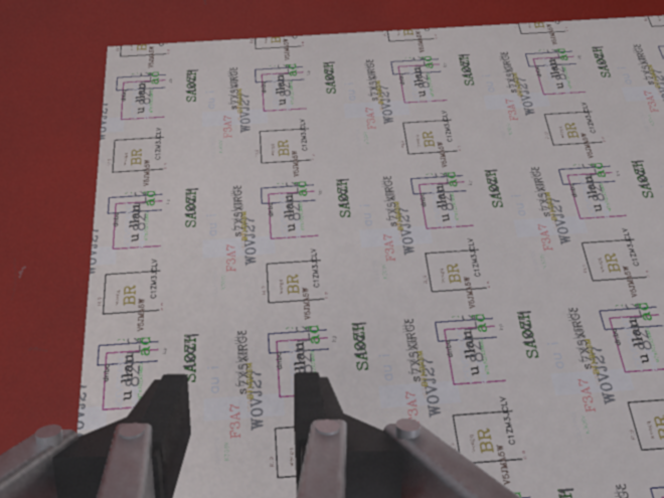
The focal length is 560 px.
how much sideways and how much vertical for the gripper to target the sheet of paper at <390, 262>
Report lengths in cm. Just the number. Use signs: + is left and down. -> -4.8, -1.6
Report the distance the sheet of paper lies ahead of the fingertips along the gripper's heading. Report lengths in cm. Just the number. -> 7.0
To get my fingers lined up with the surface at <119, 71>, which way and how far do I move sideways, in cm? Just the number. Count left as positive. -> +5.7
Does the surface at <570, 64> lie on the left-hand or right-hand side of the gripper? -> right
